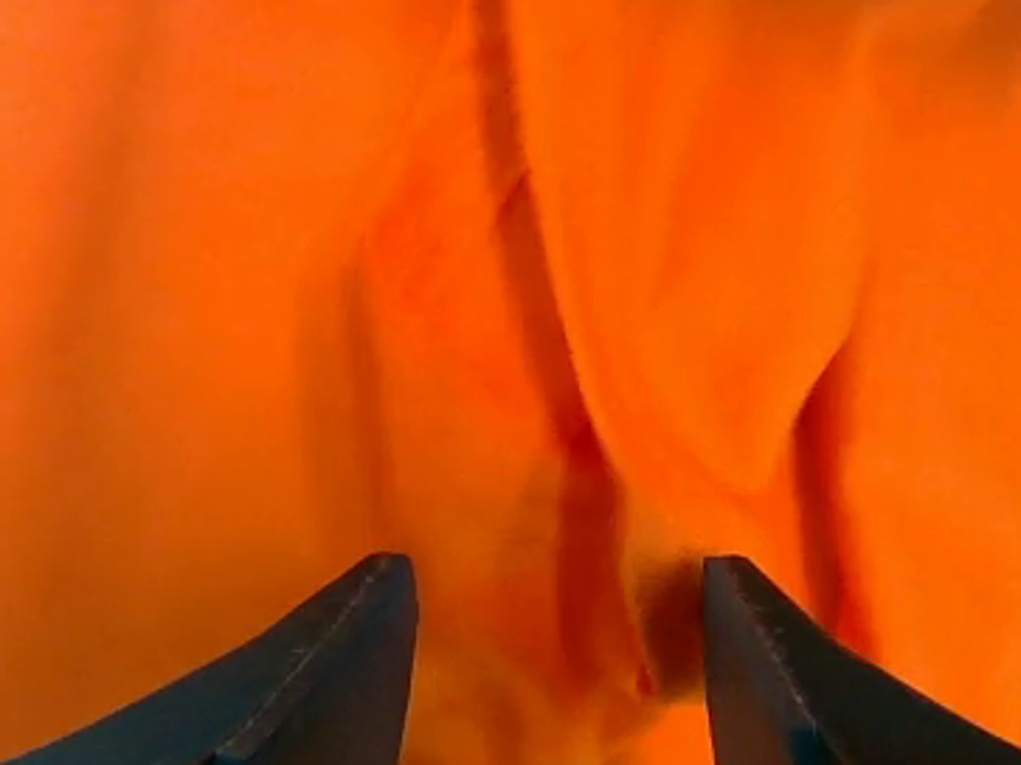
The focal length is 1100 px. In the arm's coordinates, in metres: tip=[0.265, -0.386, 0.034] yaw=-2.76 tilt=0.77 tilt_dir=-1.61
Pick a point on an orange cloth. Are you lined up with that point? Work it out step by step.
Orange cloth: pixel (361, 198)
Spot straight below the gripper: (509, 550)
Gap right in the image: about -0.019 m
Gap up in the image: about 0.051 m
Image right, in the arm's axes = (cos(yaw), sin(yaw)) = (cos(-2.76), sin(-2.76)) = (-0.928, -0.372)
Image up, in the arm's axes = (-sin(yaw), cos(yaw)) = (0.372, -0.928)
Move = gap right * image right + gap up * image up = -0.019 * (-0.928, -0.372) + 0.051 * (0.372, -0.928) = (0.037, -0.040) m
Goal = tip + move = (0.265, -0.386) + (0.037, -0.040) = (0.302, -0.426) m
Length of the move = sqrt(0.037^2 + (-0.040)^2) = 0.054 m
Lined up (within 0.02 m)? 0.054 >= 0.02, so no
